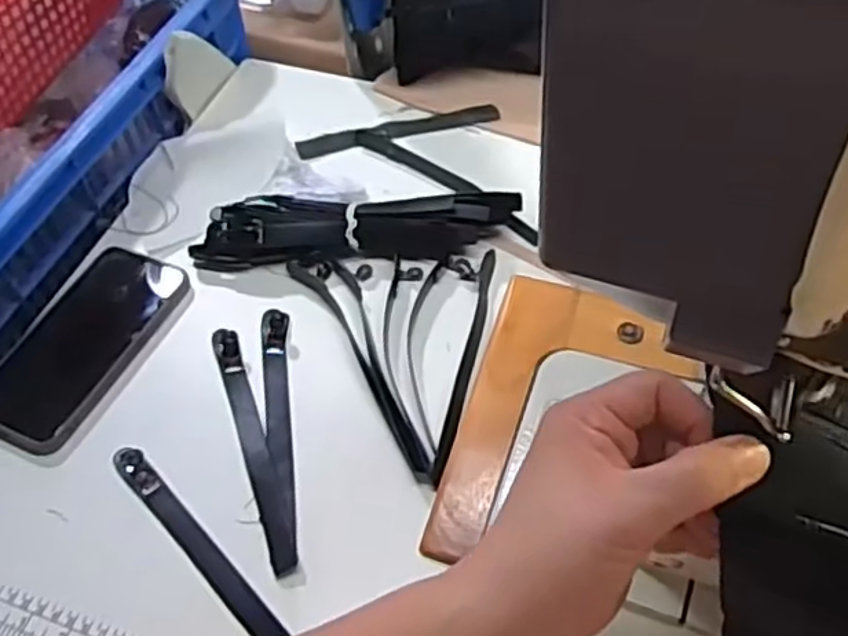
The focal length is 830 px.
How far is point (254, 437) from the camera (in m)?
0.515
